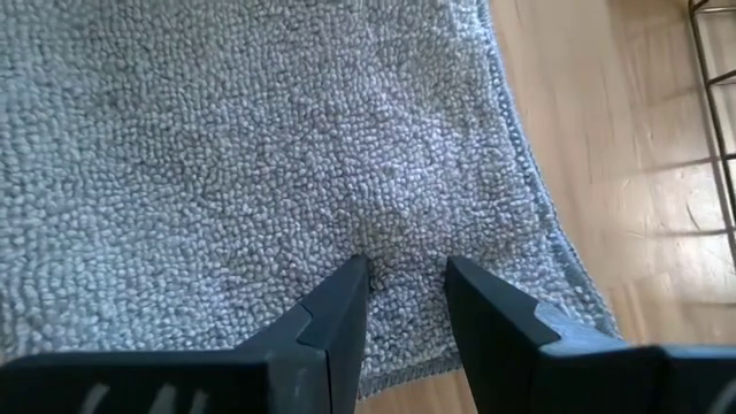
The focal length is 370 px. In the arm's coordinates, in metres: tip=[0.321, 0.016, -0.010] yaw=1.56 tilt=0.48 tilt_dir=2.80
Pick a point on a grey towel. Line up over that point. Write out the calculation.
Grey towel: at (289, 138)
Spot straight below the gripper: (407, 271)
Gap right in the image ≈ -0.035 m
Gap up in the image ≈ 0.038 m
Image right, in the arm's axes = (cos(yaw), sin(yaw)) = (cos(1.56), sin(1.56)) = (0.011, 1.000)
Image up, in the arm's axes = (-sin(yaw), cos(yaw)) = (-1.000, 0.011)
Move = gap right * image right + gap up * image up = -0.035 * (0.011, 1.000) + 0.038 * (-1.000, 0.011) = (-0.038, -0.035) m
Target = tip + move = (0.321, 0.016) + (-0.038, -0.035) = (0.283, -0.019) m
Distance to move = sqrt((-0.038)^2 + (-0.035)^2) = 0.052 m
Lined up to begin with (within 0.02 m)? 0.052 >= 0.02, so no
